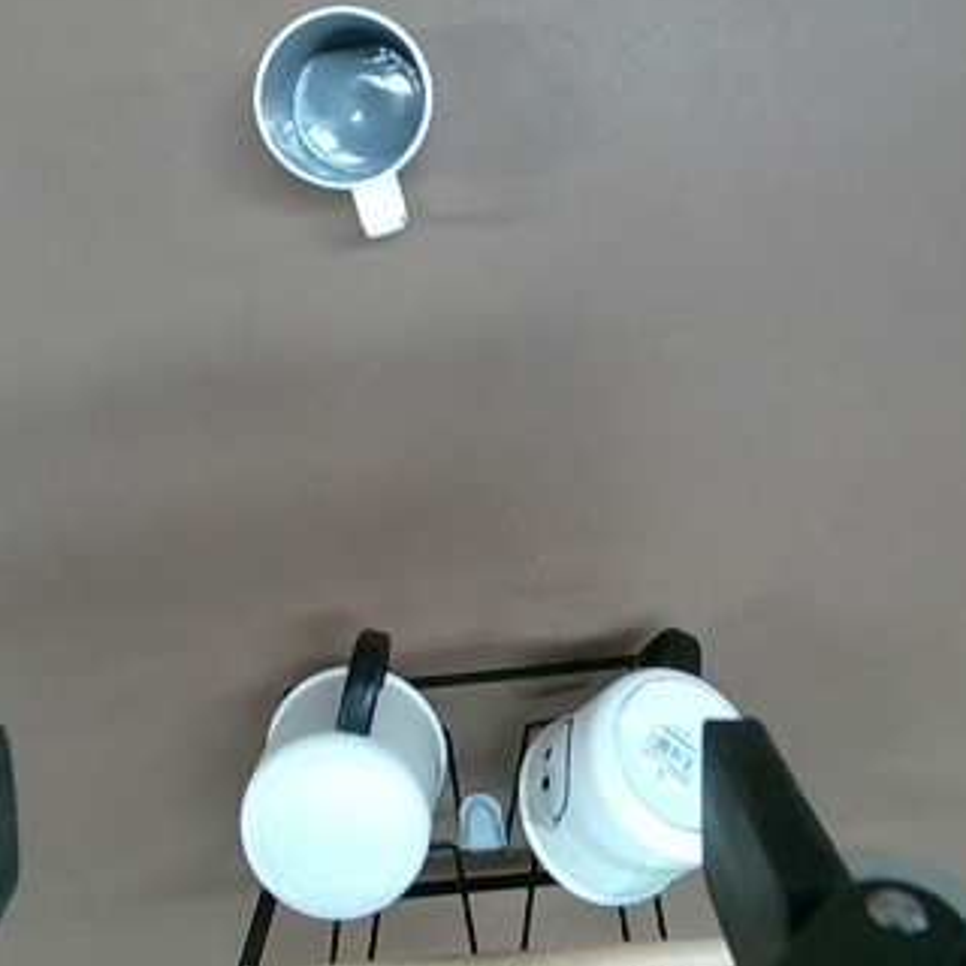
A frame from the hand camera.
Prompt: Which way along the left-right axis of the frame is the hand from the cup at (614, 774)?
a: right
b: left
Response: b

Prompt: left or right: gripper position relative to the mug rack at (484, 834) in the image?
a: left
b: right
Response: a

Prompt: Which vertical direction, in this photo, should the gripper move to put distance between itself and the mug rack at (484, 834)?
a: up
b: down
Response: a

Prompt: Retreating from the cup at (614, 774): gripper down or up in the image?
a: up
b: down
Response: a

